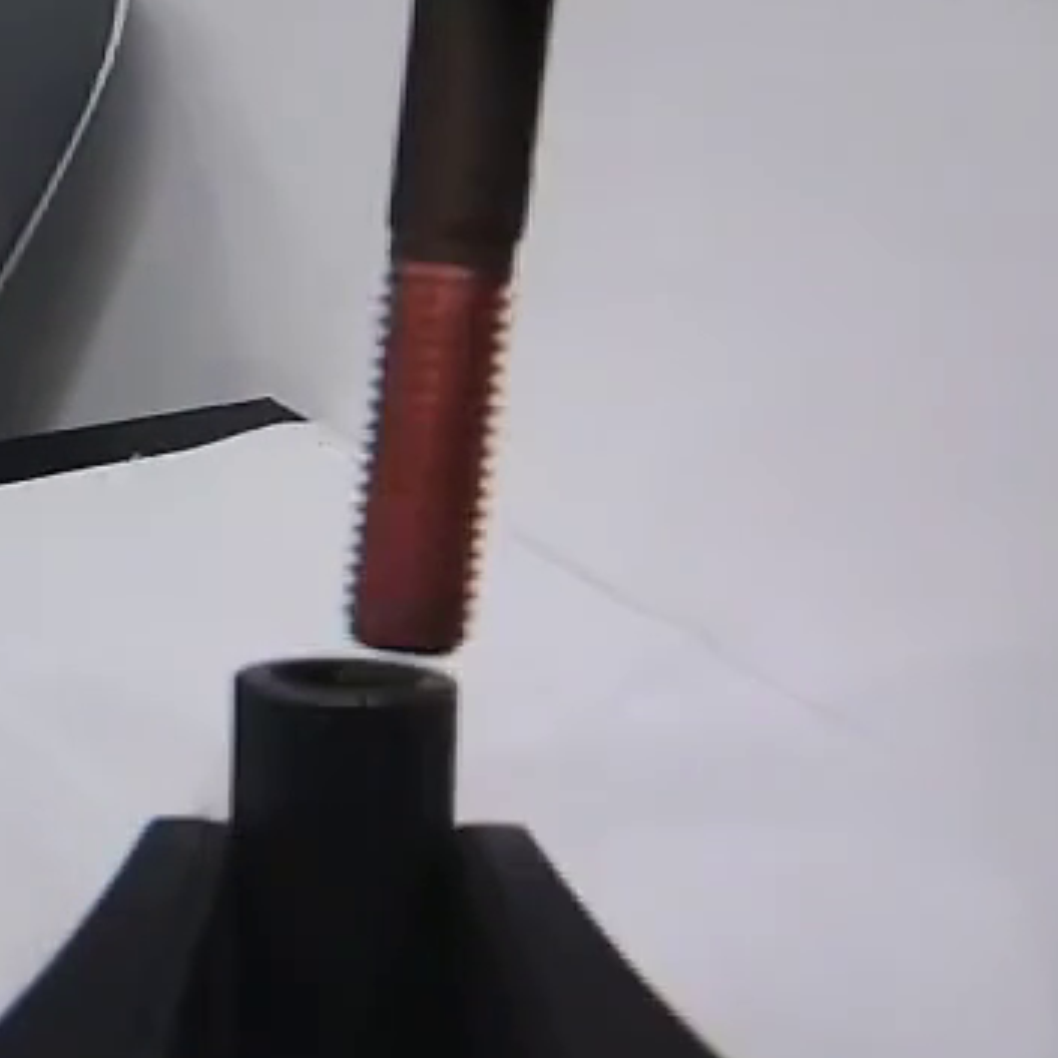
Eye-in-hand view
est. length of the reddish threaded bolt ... 26 mm
